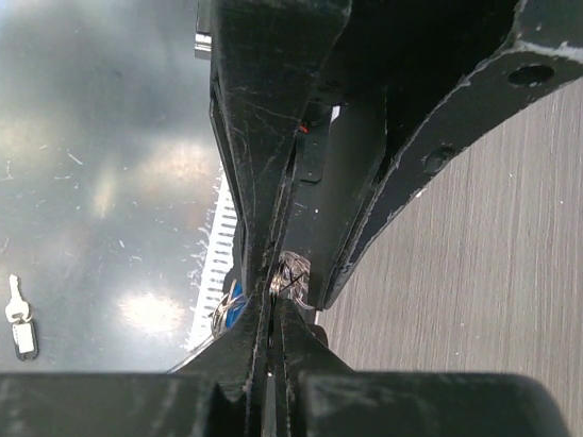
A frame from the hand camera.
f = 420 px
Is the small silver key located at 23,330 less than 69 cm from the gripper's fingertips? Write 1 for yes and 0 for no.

1

